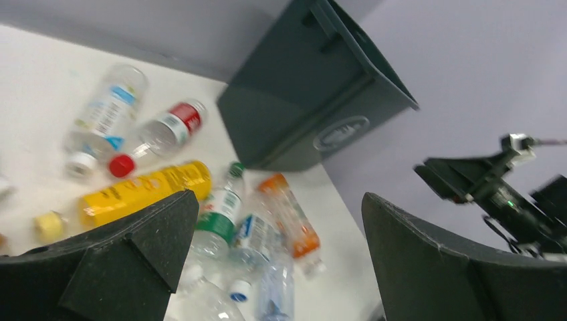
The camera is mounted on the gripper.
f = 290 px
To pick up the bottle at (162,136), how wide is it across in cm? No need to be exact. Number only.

6

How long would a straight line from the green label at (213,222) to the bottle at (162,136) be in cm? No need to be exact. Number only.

16

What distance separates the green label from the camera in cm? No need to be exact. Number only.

43

